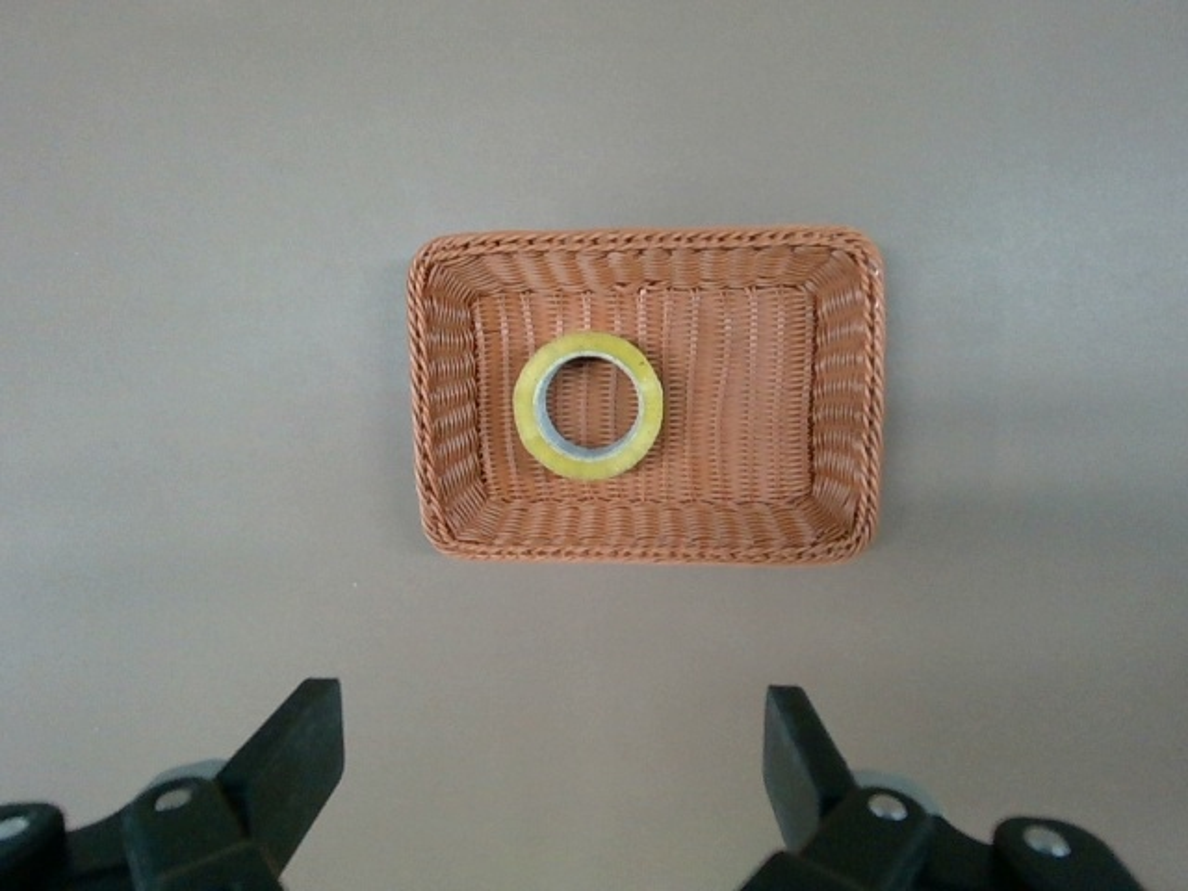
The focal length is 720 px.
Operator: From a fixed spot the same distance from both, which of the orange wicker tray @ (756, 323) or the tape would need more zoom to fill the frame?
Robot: the tape
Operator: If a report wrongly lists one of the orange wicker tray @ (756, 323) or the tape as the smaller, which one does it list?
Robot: the orange wicker tray
